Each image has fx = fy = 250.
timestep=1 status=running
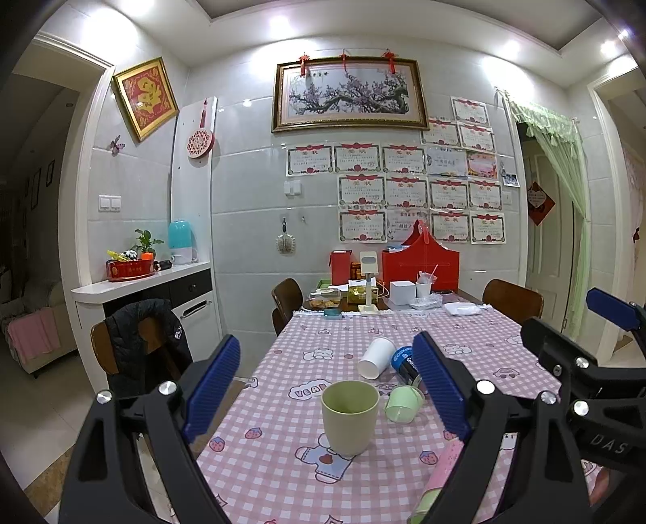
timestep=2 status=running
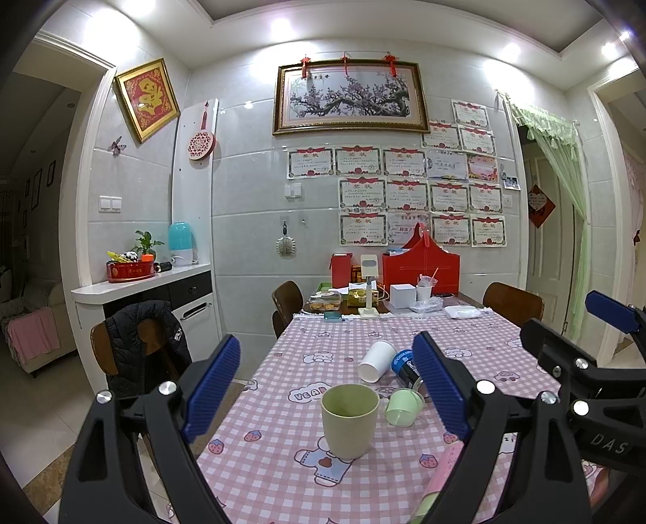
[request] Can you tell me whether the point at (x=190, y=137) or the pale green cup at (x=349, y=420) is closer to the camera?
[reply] The pale green cup at (x=349, y=420).
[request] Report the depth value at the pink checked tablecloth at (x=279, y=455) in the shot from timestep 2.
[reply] About 0.30 meters.
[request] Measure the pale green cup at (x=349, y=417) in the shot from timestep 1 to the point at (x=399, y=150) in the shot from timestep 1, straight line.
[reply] About 1.45 meters.
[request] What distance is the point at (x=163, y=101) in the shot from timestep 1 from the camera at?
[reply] About 1.17 meters.
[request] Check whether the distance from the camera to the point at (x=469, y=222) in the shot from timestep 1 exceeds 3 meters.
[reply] No.
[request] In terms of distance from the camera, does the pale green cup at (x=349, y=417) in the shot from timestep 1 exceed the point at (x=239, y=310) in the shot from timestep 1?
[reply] No.
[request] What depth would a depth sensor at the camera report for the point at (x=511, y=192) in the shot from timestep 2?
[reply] About 1.28 meters.
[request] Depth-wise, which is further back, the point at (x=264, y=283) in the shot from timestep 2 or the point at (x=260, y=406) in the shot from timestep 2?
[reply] The point at (x=264, y=283) in the shot from timestep 2.
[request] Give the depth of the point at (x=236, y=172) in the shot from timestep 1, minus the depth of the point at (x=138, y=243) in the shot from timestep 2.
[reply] 0.26 meters.
